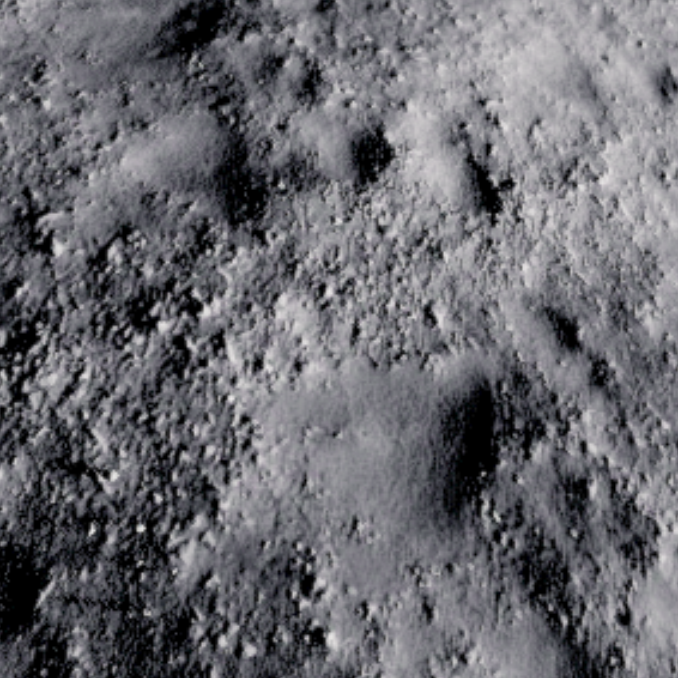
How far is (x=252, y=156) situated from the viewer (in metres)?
5.76

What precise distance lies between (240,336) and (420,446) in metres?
1.34

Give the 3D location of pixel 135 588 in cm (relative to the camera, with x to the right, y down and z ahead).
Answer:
(-105, 125, 399)

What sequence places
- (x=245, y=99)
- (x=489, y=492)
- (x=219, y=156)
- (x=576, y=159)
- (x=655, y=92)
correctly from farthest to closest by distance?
(x=655, y=92), (x=576, y=159), (x=245, y=99), (x=219, y=156), (x=489, y=492)

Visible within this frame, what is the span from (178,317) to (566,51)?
17.8 feet

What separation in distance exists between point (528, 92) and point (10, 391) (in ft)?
18.0

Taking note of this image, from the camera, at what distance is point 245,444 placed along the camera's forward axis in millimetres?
4571

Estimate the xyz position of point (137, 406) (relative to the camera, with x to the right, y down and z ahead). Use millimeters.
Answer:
(-1191, 376, 4502)

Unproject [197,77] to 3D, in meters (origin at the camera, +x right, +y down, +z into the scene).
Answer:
(-1.16, -2.15, 6.04)

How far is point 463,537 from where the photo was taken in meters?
4.67

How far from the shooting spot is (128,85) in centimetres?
579

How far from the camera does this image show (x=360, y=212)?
580cm

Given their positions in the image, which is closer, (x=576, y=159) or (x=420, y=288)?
(x=420, y=288)

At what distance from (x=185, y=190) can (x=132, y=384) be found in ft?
5.23

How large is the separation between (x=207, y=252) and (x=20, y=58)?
223 centimetres

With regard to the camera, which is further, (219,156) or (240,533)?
(219,156)

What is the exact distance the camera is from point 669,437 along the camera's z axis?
18.5 ft

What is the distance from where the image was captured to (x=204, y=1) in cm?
657

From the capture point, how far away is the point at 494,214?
20.8 feet

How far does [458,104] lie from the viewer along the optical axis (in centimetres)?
684

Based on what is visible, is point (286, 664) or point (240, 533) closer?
point (286, 664)

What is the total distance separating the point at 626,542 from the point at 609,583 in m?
0.33

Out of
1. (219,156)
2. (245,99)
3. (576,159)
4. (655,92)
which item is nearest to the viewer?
(219,156)
